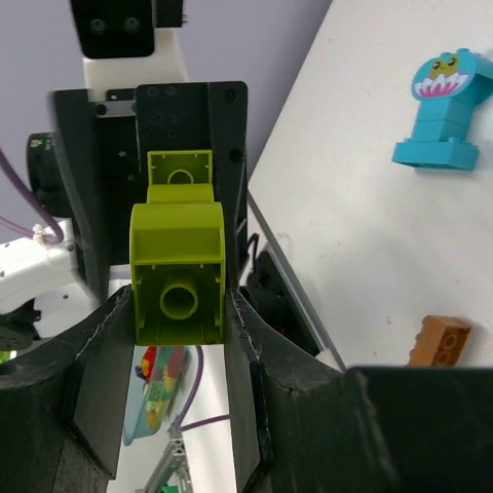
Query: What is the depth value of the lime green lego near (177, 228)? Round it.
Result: 14 centimetres.
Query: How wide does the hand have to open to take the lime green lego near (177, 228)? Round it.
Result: 3 centimetres.
